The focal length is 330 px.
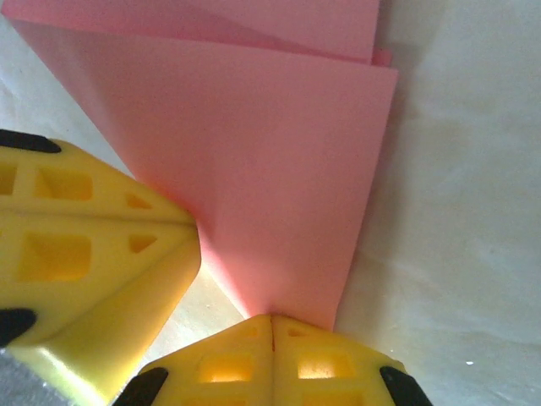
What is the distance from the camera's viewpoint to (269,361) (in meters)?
0.066

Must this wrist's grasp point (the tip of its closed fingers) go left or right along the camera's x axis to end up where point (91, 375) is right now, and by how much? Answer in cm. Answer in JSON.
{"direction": "left", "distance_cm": 3.2}

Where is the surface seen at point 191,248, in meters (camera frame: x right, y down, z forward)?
(-0.018, 0.009, 0.075)

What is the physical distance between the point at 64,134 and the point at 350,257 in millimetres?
114

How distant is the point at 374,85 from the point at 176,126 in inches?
1.79

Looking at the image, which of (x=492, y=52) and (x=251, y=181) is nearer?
(x=492, y=52)

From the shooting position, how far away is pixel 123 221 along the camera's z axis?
0.221 ft

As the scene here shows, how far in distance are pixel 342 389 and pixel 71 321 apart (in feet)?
0.150

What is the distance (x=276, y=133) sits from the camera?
0.210ft

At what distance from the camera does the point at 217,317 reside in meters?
0.109

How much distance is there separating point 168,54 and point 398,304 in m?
0.071

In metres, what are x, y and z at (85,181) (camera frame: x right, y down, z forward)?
(-0.042, -0.006, 0.074)

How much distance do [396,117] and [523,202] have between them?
0.022 metres

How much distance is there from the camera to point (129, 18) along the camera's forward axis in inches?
3.00

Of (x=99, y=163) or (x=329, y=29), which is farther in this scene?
(x=99, y=163)

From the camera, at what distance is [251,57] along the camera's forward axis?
0.200 feet

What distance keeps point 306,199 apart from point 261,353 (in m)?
0.033

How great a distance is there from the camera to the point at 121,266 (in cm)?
5.9

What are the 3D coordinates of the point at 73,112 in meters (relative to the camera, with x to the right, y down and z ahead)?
(-0.068, -0.032, 0.113)

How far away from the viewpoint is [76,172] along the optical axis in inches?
2.86

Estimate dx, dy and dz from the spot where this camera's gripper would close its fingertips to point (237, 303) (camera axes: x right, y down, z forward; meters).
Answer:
(-0.010, -0.007, 0.004)

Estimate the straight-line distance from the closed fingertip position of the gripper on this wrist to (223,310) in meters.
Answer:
0.020

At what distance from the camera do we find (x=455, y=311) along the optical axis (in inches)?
2.39

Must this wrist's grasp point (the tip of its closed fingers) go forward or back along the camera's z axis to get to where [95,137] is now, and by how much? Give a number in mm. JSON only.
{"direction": "forward", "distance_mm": 17}

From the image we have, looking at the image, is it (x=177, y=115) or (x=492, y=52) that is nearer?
(x=492, y=52)
